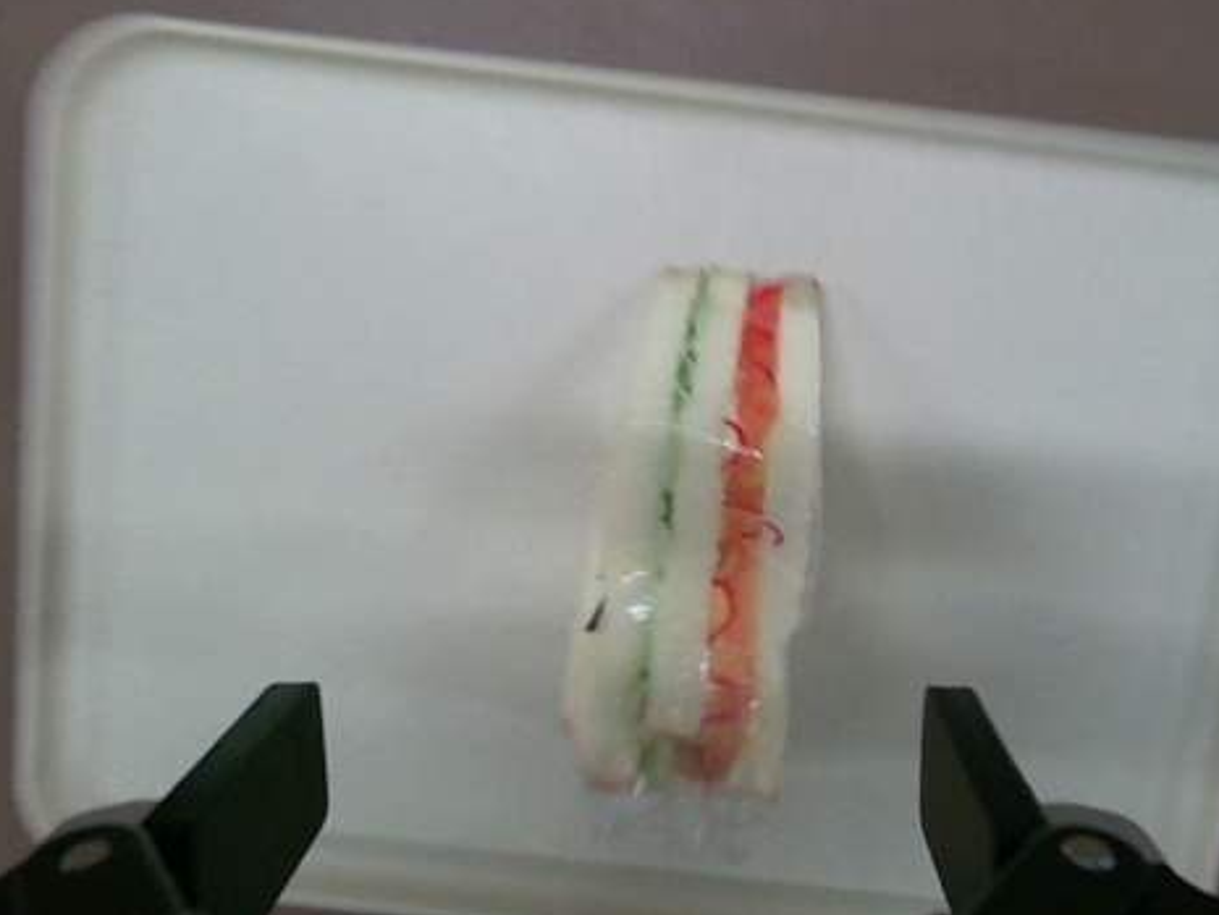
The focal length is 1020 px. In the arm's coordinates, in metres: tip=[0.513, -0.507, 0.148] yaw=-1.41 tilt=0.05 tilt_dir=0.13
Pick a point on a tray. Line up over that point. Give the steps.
Tray: at (342, 276)
Where the gripper would land: (652, 564)
Error right in the picture ~ -0.093 m
Error up in the picture ~ 0.067 m
Picture right, in the arm's axes = (cos(yaw), sin(yaw)) = (cos(-1.41), sin(-1.41)) = (0.160, -0.987)
Picture up, in the arm's axes = (-sin(yaw), cos(yaw)) = (0.987, 0.160)
Move = error right * picture right + error up * picture up = -0.093 * (0.160, -0.987) + 0.067 * (0.987, 0.160) = (0.051, 0.103) m
Target = tip + move = (0.513, -0.507) + (0.051, 0.103) = (0.564, -0.404) m
Distance to move = sqrt(0.051**2 + 0.103**2) = 0.115 m
Lined up to begin with (within 0.02 m)? 0.115 >= 0.02, so no
